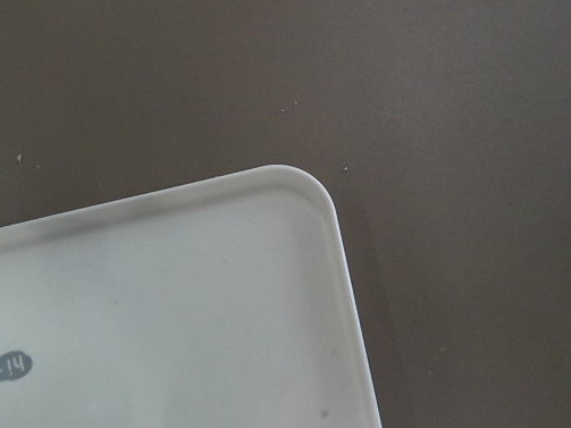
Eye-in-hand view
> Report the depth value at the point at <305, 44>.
Roughly 323 mm from the viewpoint.
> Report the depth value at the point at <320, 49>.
Roughly 320 mm from the viewpoint.
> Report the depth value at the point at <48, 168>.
Roughly 329 mm from the viewpoint.
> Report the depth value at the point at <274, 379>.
Roughly 278 mm from the viewpoint.
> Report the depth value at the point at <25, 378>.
Roughly 299 mm from the viewpoint.
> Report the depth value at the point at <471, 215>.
Roughly 284 mm from the viewpoint.
